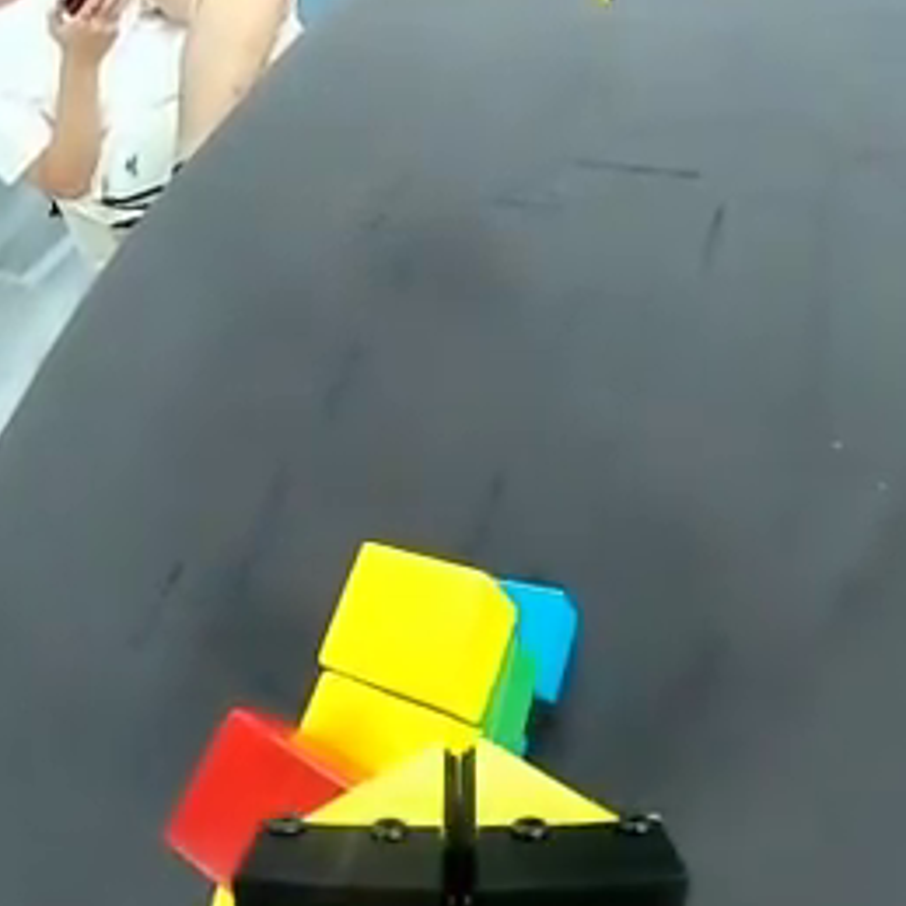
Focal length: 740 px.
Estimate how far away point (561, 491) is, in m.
0.256
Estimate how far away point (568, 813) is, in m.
0.084
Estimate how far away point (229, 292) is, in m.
0.360
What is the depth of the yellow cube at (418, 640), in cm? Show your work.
Real span ≈ 2.9 cm
Edges: (398, 693), (447, 566)
Span in the image = √((447 − 398)² + (693 − 566)²) = 136 px
Depth = focal length × real span ÷ span in the image = 740 × 2.9 ÷ 136 = 15.8 cm
